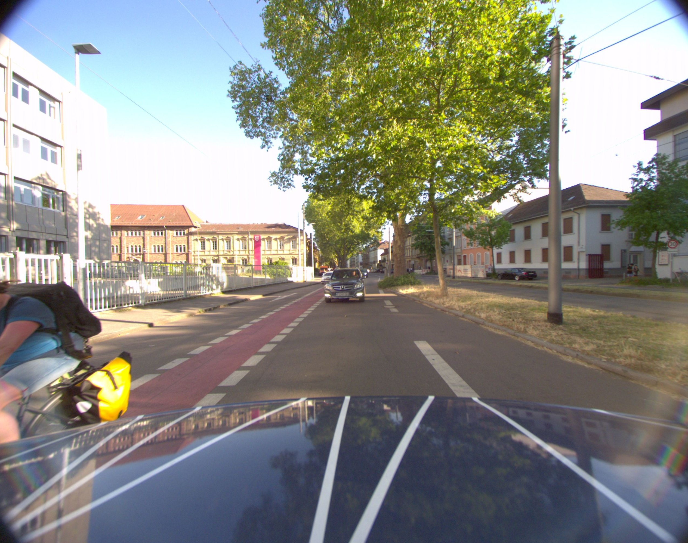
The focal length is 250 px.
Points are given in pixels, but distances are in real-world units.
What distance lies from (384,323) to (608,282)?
27.0 metres

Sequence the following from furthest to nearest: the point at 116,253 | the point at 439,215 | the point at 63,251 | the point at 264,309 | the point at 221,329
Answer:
the point at 116,253, the point at 63,251, the point at 264,309, the point at 439,215, the point at 221,329

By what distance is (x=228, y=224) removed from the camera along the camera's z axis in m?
59.3

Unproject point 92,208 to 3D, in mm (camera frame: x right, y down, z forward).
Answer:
(-29281, -7261, 29347)

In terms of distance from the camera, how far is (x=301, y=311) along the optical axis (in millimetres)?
10093

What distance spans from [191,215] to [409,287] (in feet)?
194

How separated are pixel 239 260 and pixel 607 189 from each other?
202 ft

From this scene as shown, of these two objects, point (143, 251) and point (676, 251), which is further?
point (143, 251)

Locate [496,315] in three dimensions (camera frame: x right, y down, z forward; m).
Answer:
(4.32, 1.25, 6.91)

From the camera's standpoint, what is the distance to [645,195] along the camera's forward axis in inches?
653

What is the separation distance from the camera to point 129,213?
56.3 metres

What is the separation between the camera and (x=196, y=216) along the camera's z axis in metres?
61.1

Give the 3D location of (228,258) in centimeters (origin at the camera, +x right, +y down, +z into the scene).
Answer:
(-2574, -281, 5547)

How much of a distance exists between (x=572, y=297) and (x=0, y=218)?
138 ft

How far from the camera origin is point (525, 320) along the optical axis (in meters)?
6.50

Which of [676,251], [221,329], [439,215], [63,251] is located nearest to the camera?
[221,329]

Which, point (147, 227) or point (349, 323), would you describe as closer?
point (349, 323)

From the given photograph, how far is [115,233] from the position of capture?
53.8 metres

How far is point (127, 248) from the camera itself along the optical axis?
177 feet

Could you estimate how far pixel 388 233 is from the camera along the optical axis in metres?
29.5

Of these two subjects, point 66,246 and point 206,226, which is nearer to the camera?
point 66,246

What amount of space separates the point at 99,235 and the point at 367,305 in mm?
36482

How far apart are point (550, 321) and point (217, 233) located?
6002 cm
